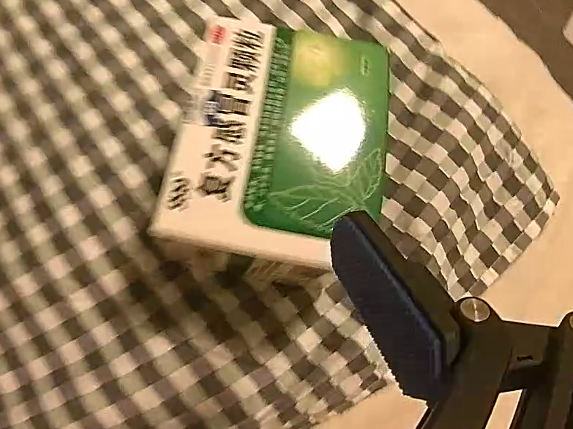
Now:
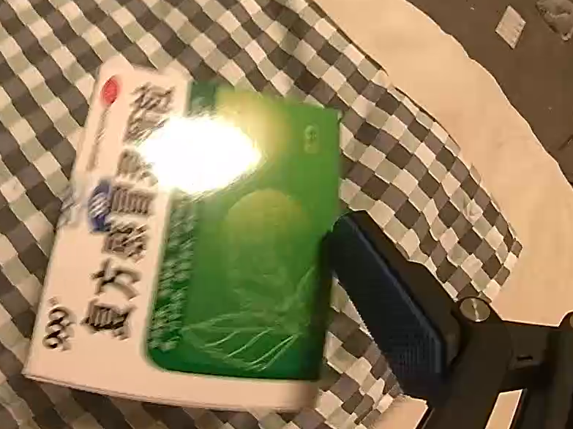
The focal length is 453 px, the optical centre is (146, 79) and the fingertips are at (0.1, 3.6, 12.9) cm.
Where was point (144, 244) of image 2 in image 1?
[242, 134]
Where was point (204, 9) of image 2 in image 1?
out of view
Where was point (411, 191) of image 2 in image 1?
[461, 136]
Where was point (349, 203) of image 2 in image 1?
[410, 144]
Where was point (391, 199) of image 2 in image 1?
[445, 143]
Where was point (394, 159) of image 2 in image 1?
[447, 111]
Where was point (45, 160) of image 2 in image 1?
[167, 106]
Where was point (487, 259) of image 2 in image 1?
[529, 201]
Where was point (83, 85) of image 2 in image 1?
[198, 48]
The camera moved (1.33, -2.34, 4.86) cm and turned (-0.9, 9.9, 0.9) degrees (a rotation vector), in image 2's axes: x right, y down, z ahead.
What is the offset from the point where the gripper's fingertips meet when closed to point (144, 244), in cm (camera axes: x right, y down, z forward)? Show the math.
Match in image 1: (242, 134)
Lens distortion: small
With the camera's turn undone = (242, 134) rotated by (0.9, -9.9, -0.9) degrees = (163, 125)
Parallax in y = 125 - 244 = -119 px
Pixels from centre = 125 - 79 = 46 px
Depth = (focal length * move down - pixels from centre * move ahead) / parallax = (453 * (-2.34) - 46 * 4.86) / (-119) = (-1060.02 - 223.56) / (-119) = -1283.58 / (-119) = 10.8 cm
Right of the camera: about 0.0 cm
Down from the camera: about 4.1 cm
From the fingertips = (right, down, depth) - fingertips = (0.0, 4.1, 10.8) - (0.1, 3.6, 12.9) = (-0.1, 0.5, -2.1) cm
Between the fingers? yes
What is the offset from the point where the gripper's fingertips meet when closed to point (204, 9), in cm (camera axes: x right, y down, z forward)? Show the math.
Match in image 1: out of view, so can't triangulate
Estimated depth: about 22.1 cm
Right of the camera = (x - centre x) * depth / focal length = (204 - 146) * 22.1 / 453 = 2.8 cm
Down from the camera = (y - centre y) * depth / focal length = (9 - 79) * 22.1 / 453 = -3.4 cm
From the fingertips = (right, down, depth) - fingertips = (2.8, -3.4, 22.1) - (0.1, 3.6, 12.9) = (2.7, -7.0, 9.2) cm
Between the fingers? no
